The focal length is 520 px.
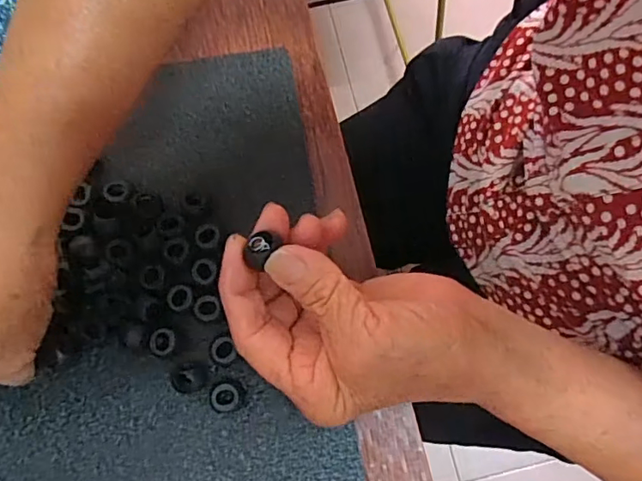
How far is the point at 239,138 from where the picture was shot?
309 mm

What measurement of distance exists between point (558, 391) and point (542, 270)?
108 millimetres

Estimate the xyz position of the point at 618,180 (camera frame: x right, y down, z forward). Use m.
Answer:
(0.147, -0.030, 0.256)

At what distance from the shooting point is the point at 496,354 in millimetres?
217

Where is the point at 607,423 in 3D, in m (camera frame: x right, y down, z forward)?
(0.133, 0.085, 0.239)

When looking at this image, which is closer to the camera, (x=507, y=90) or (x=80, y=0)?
(x=80, y=0)

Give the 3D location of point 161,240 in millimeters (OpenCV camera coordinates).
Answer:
(-87, 0, 281)

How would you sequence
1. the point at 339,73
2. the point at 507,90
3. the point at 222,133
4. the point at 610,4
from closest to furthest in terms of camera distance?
the point at 610,4, the point at 222,133, the point at 507,90, the point at 339,73

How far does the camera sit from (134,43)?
0.20 m

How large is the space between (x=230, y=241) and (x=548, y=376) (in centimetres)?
15.3

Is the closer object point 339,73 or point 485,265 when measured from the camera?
point 485,265

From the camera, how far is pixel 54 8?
0.18 meters

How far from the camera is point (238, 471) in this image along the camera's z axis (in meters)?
0.26

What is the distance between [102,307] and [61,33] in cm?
14.3

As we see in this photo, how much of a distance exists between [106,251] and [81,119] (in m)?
0.10

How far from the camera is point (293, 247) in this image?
0.22 meters

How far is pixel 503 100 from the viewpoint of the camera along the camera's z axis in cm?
34.7

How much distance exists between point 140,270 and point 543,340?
8.18 inches

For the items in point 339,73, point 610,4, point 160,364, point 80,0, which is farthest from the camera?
point 339,73

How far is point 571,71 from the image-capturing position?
0.884 feet

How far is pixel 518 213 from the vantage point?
328 mm

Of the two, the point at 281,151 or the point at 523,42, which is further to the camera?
the point at 523,42

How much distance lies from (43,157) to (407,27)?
0.73 meters
